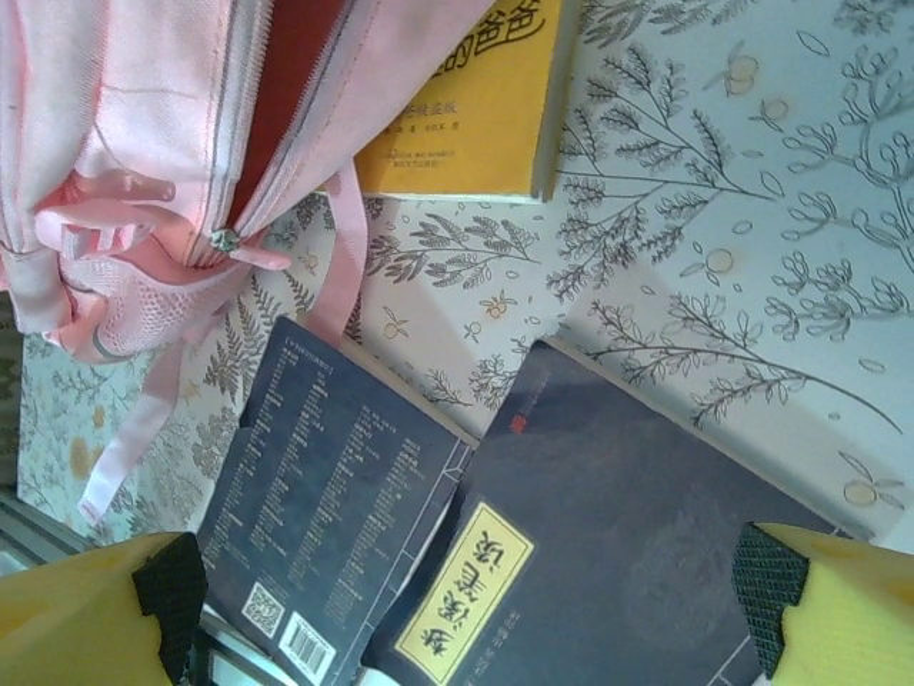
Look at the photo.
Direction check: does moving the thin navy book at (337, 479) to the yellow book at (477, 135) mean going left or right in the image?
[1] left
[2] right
2
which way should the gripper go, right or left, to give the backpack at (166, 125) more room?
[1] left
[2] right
2
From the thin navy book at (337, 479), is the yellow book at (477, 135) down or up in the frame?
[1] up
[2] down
1
